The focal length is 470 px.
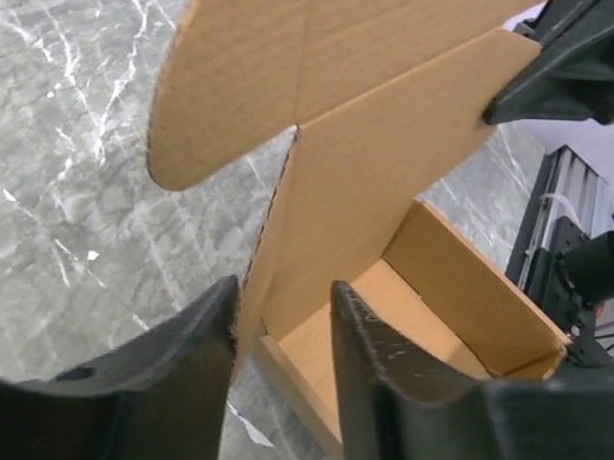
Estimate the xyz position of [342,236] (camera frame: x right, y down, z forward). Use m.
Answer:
(0.016, 0.003, 0.208)

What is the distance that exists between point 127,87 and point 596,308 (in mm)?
504

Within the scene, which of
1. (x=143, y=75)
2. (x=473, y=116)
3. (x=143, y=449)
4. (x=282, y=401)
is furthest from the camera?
(x=143, y=75)

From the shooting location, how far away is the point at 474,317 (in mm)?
276

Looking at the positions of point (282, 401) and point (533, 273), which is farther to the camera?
point (533, 273)

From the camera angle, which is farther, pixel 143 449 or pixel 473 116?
pixel 473 116

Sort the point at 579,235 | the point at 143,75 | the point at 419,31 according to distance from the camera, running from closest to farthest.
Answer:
the point at 419,31 < the point at 143,75 < the point at 579,235

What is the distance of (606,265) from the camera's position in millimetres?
463

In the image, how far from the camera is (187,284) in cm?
29.0

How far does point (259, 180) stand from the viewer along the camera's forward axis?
36.5cm

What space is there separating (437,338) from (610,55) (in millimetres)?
175

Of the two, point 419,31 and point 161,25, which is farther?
point 161,25

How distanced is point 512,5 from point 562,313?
392 millimetres

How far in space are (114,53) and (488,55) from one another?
291mm

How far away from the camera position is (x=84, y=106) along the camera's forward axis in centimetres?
31.9

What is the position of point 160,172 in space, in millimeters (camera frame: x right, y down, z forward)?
(-29, -11, 94)

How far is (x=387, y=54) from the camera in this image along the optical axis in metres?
0.125

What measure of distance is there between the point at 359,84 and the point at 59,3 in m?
0.335

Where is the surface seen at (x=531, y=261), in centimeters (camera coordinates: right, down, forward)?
(24.3, 3.5, 50.9)

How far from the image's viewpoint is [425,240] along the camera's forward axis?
10.77 inches

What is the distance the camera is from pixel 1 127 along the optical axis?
28.1 centimetres

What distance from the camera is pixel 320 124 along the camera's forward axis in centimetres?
12.3
